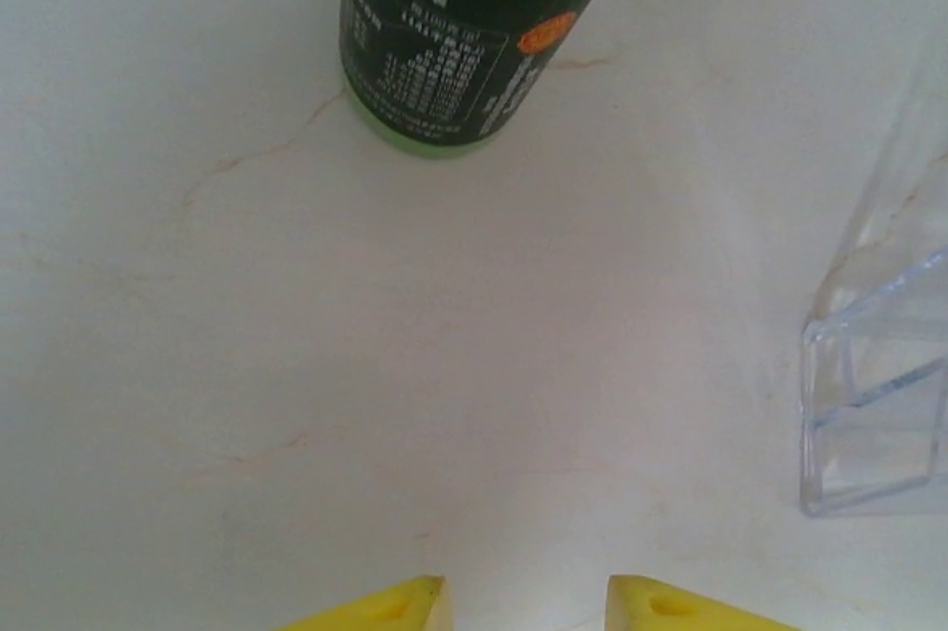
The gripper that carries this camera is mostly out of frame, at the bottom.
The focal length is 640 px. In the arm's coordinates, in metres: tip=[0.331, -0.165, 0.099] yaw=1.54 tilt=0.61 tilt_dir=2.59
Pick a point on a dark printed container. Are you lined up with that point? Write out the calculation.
Dark printed container: at (461, 60)
Where the gripper would land, going straight down: (428, 523)
Gap right in the image ~ -0.004 m
Gap up in the image ~ 0.097 m
Image right, in the arm's axes = (cos(yaw), sin(yaw)) = (cos(1.54), sin(1.54)) = (0.031, 1.000)
Image up, in the arm's axes = (-sin(yaw), cos(yaw)) = (-1.000, 0.031)
Move = gap right * image right + gap up * image up = -0.004 * (0.031, 1.000) + 0.097 * (-1.000, 0.031) = (-0.097, -0.001) m
Target = tip + move = (0.331, -0.165) + (-0.097, -0.001) = (0.234, -0.166) m
Distance to move = sqrt((-0.097)**2 + (-0.001)**2) = 0.097 m
Lined up (within 0.02 m)? 0.097 >= 0.02, so no
